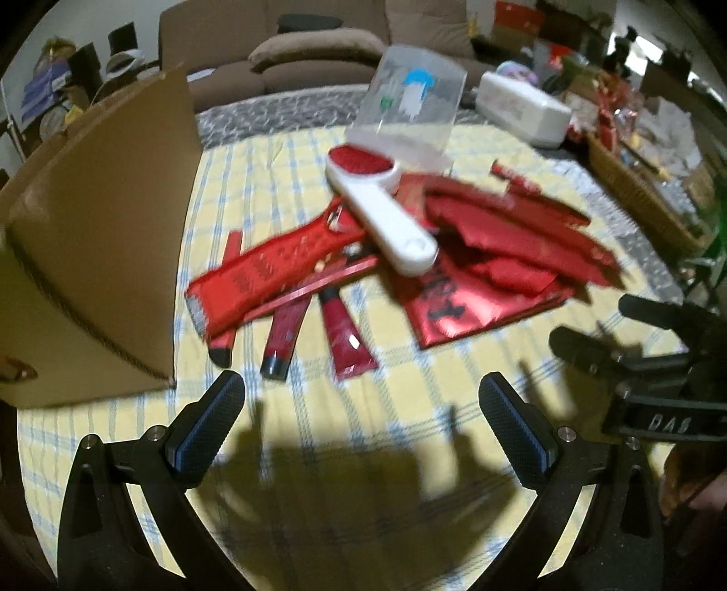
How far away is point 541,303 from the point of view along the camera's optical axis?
0.570 ft

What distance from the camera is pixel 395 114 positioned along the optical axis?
0.692 feet

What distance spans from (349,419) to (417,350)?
6.0cm

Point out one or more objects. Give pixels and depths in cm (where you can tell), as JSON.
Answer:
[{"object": "open cardboard box", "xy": [100, 255]}, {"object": "yellow checked cloth", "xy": [364, 409], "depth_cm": 14.5}, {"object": "red grater", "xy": [268, 268], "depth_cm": 18.6}, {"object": "brown sofa", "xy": [311, 74], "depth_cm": 77.1}]

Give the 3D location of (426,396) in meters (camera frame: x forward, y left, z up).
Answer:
(0.152, -0.038, -0.060)

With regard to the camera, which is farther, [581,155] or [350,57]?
[350,57]

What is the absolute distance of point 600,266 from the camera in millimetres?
202

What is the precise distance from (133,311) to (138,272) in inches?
1.03

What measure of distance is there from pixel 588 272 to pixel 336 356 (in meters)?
0.218

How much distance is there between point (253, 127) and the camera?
1.177 ft

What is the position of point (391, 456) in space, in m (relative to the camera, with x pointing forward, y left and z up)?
(0.130, -0.016, -0.087)

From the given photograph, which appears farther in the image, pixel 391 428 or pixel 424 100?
pixel 424 100

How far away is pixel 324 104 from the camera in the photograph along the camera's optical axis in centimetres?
41.9

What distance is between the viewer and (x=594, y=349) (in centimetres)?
9.9

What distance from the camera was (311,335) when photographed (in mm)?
168

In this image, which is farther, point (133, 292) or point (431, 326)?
point (431, 326)

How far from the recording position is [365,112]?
8.73 inches

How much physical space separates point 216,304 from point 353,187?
0.432 ft
